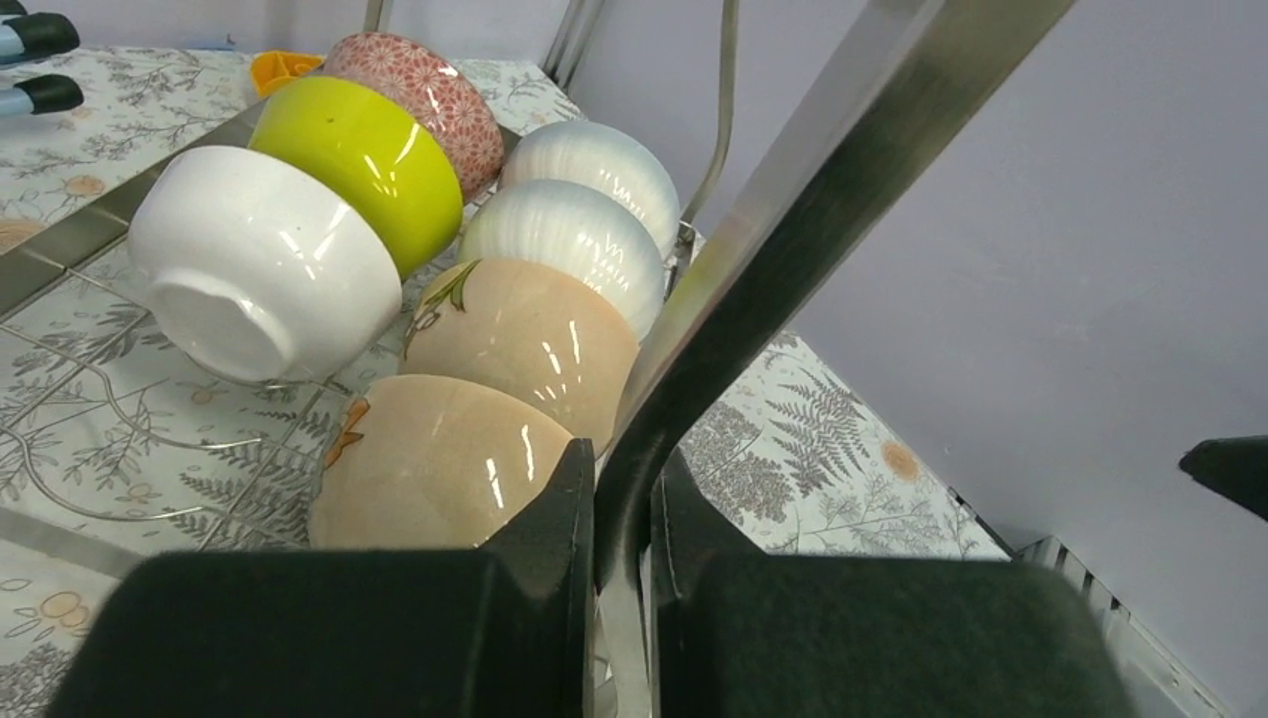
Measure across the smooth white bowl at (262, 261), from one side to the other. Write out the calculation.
Physical size ≈ 9.2 cm
Edges: (194, 357), (323, 185)
Size in the image = √((323 - 194)² + (357 - 185)²) = 215 px
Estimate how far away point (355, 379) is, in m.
0.37
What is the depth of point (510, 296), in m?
0.27
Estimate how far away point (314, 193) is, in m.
0.26
